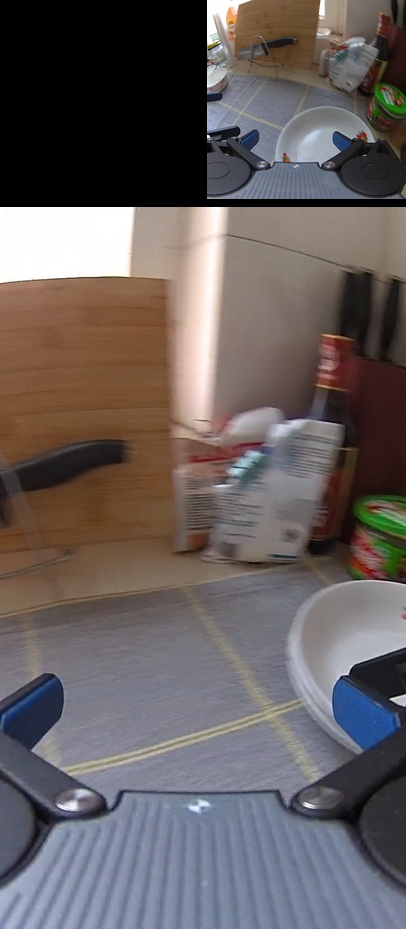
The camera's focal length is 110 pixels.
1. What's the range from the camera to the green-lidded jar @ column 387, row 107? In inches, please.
7.6 in
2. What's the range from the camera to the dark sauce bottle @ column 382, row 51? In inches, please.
8.3 in
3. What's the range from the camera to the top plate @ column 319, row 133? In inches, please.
8.9 in
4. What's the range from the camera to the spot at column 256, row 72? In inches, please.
15.6 in
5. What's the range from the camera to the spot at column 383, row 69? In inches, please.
9.4 in
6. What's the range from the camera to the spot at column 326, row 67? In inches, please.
13.8 in
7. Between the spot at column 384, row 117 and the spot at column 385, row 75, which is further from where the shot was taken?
the spot at column 385, row 75
